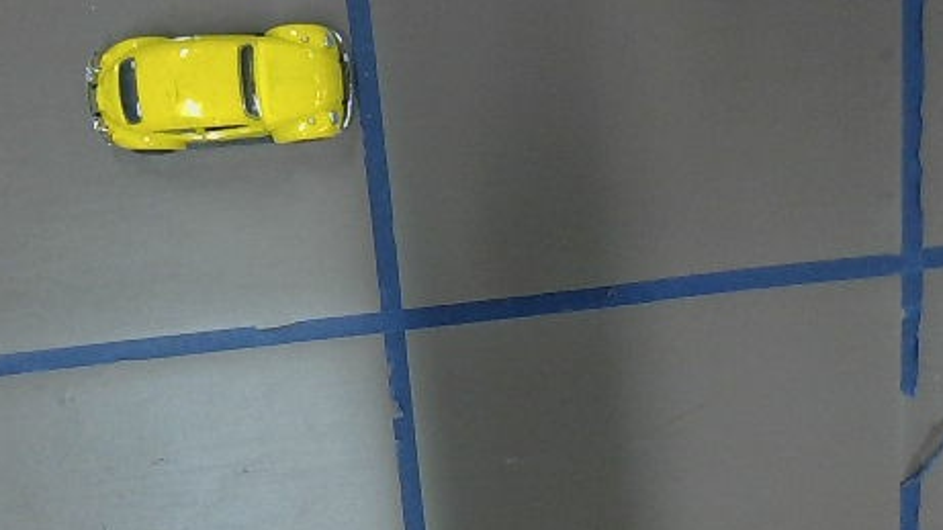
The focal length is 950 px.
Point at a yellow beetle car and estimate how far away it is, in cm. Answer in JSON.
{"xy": [164, 93], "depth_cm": 39.7}
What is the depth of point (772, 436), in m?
0.460
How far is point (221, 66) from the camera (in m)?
0.395
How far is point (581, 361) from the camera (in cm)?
45.1
